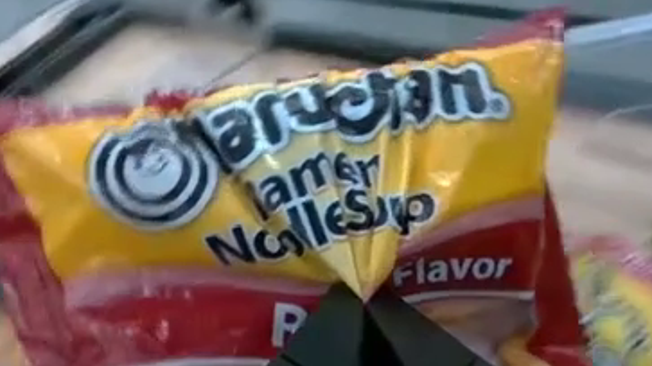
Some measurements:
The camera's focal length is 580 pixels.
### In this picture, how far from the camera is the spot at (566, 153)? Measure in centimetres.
42.4 cm

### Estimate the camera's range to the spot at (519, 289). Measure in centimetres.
11.2 cm

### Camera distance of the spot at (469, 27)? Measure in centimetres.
221.0 cm

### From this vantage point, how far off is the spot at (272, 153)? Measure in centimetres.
10.7 cm

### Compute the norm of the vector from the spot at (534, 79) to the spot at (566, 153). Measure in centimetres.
34.0 cm

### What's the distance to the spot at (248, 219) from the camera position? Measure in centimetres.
10.6 cm

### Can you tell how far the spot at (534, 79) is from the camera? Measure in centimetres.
11.1 cm

